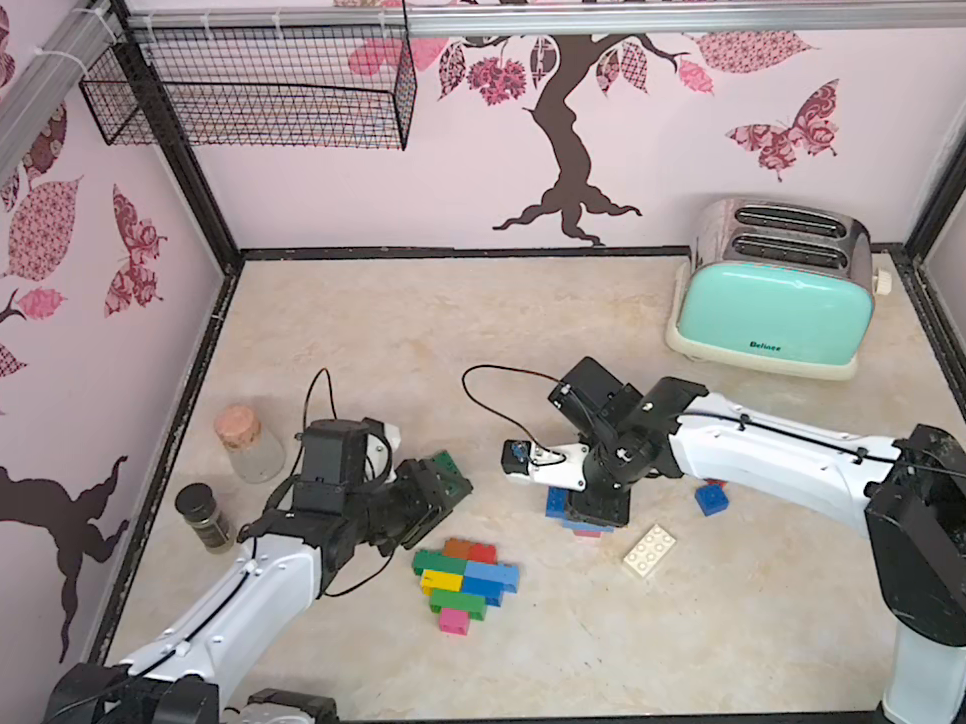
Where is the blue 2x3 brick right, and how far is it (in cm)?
(492, 592), 85.0 cm
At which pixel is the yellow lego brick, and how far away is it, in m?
(430, 581), 0.852 m
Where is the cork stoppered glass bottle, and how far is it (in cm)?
(255, 451), 91.7 cm
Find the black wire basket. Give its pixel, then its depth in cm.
(246, 71), 96.8 cm
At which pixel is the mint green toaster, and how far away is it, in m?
(785, 287), 0.957 m
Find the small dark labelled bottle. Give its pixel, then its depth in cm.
(195, 501), 83.8 cm
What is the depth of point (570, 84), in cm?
105.9
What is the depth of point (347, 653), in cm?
83.7
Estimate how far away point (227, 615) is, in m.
0.506
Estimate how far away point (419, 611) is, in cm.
85.4
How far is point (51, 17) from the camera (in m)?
0.844
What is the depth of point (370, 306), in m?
1.165
